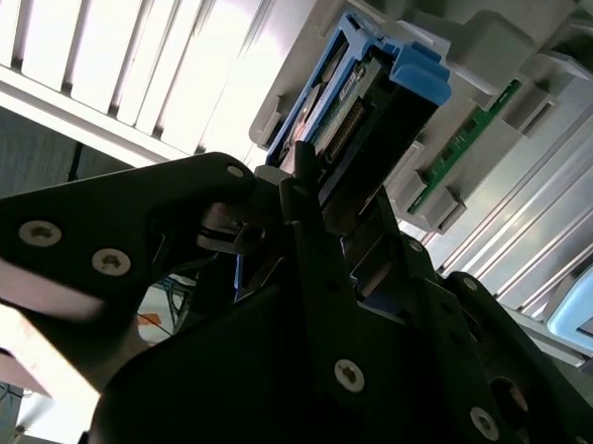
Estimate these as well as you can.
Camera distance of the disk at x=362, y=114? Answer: 12.8 cm
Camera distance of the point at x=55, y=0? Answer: 29.7 cm
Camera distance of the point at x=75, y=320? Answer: 6.8 cm
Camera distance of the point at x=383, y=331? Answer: 8.7 cm
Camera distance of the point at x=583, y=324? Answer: 41.5 cm
